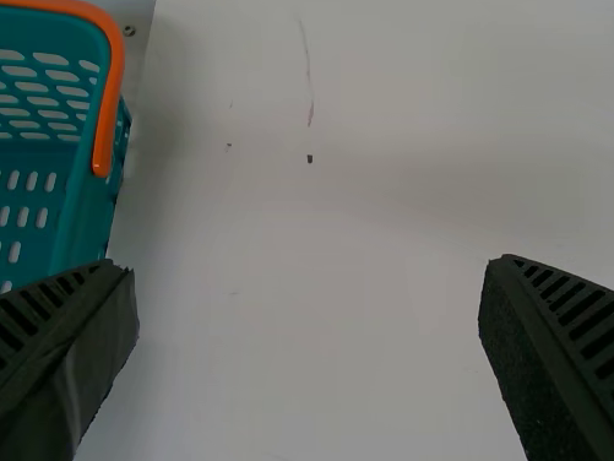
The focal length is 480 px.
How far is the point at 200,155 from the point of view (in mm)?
344

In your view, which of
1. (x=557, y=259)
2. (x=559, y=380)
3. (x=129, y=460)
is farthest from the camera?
(x=557, y=259)

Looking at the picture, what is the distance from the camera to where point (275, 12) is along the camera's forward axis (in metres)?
0.377

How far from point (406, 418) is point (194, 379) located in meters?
0.134

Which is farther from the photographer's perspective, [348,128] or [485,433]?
[348,128]

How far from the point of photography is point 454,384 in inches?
11.81

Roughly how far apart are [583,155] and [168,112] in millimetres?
310

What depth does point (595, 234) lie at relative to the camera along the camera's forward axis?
1.074 feet

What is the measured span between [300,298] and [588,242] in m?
0.208

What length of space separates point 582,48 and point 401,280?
0.813 feet

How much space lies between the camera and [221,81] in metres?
0.360

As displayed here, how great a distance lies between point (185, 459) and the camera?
0.950 ft

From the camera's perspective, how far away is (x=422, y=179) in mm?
339

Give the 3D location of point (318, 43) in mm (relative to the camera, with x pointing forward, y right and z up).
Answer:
(370, 9, 145)

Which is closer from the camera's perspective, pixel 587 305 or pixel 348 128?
pixel 587 305

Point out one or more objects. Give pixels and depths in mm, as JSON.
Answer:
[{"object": "basket", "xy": [112, 90], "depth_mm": 285}]

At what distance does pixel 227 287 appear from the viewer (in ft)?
1.043

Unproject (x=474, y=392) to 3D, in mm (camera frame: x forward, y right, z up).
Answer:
(299, 108, -104)
